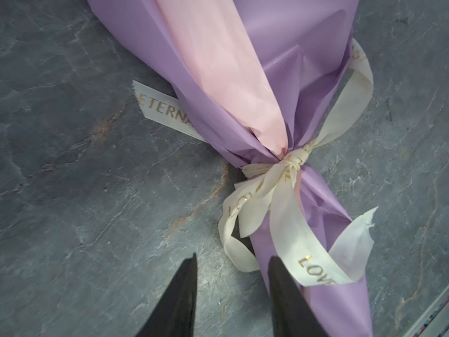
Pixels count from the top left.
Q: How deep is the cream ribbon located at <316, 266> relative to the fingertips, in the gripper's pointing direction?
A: roughly 22 millimetres
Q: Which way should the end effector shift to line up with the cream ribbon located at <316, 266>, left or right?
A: right
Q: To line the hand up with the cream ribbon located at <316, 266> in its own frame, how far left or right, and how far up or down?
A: right by 53 millimetres / down by 27 millimetres
